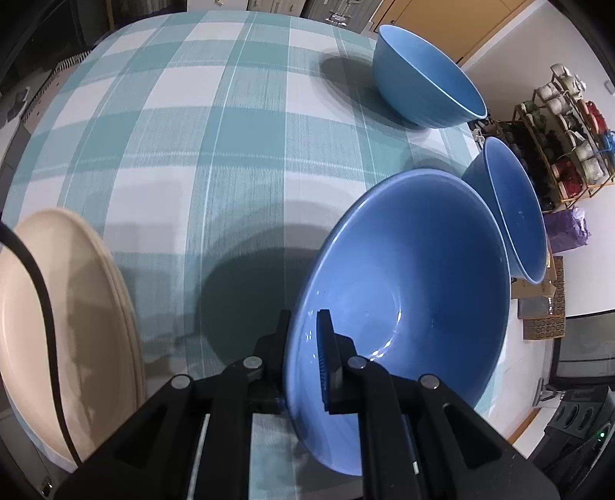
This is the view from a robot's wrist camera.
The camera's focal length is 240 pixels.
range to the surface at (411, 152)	23.8 cm.
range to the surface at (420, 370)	15.4 cm.
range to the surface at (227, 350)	14.8 cm.
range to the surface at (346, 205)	19.6 cm.
